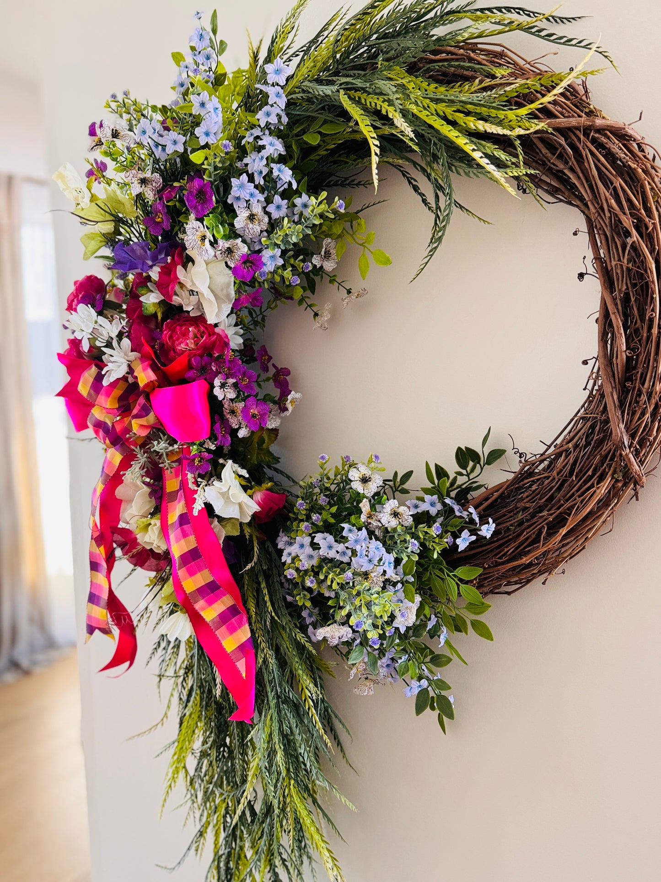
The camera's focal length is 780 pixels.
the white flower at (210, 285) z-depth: 67.3 cm
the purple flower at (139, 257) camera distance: 67.7 cm
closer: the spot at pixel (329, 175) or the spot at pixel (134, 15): The spot at pixel (329, 175)
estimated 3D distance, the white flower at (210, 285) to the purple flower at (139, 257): 6.7 cm
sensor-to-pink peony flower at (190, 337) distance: 69.0 cm
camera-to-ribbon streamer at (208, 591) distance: 67.7 cm
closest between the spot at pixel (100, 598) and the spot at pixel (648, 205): The spot at pixel (648, 205)
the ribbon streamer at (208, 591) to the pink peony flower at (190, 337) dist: 22.4 cm
